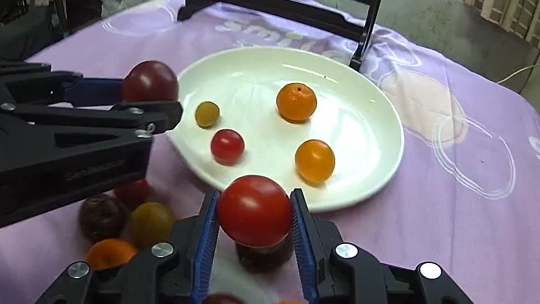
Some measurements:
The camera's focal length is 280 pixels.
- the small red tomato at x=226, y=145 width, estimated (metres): 0.03
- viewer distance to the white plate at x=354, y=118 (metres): 0.33
